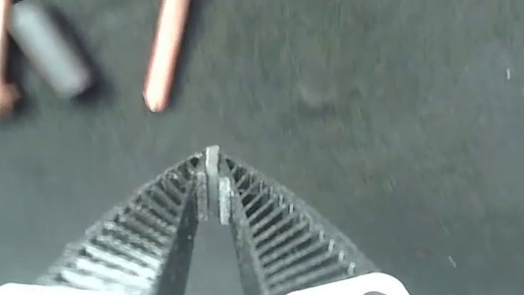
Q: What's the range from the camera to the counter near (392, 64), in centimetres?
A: Approximately 17.9 cm.
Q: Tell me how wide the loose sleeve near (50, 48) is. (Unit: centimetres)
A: Approximately 1.9 cm.
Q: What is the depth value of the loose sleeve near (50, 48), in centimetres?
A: Approximately 17.3 cm.
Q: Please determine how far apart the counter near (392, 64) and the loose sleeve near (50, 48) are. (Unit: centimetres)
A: Approximately 13.5 cm.
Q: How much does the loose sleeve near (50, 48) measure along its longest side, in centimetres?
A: Approximately 4.2 cm.
